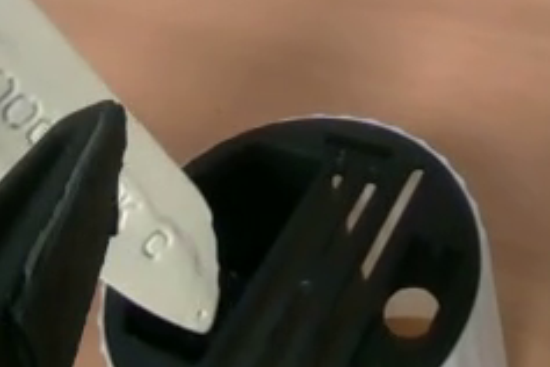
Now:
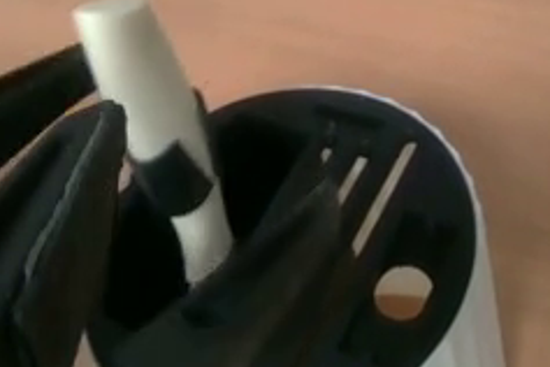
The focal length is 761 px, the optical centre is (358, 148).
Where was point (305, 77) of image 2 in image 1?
[312, 105]
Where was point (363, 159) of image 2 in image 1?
[371, 186]
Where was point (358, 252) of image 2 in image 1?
[367, 274]
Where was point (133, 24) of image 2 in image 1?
moved
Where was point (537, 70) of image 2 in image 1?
[539, 98]
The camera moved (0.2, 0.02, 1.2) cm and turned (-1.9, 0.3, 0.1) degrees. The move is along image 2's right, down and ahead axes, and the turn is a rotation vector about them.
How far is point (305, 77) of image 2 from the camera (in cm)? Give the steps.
Same point in image 1: (312, 105)
Lens distortion: small
Without the rotation = (312, 105) rotated by (1.9, -0.3, -0.1) degrees = (308, 80)
Shift in x = 308 - 305 = 3 px, too small to triangulate
Estimated depth: about 61.4 cm
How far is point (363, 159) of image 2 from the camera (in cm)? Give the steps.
Same point in image 1: (371, 186)
Lens distortion: small
Without the rotation = (371, 186) rotated by (1.9, -0.3, -0.1) degrees = (367, 161)
Shift in x = 367 - 363 = 4 px, too small to triangulate
Estimated depth: about 29.4 cm
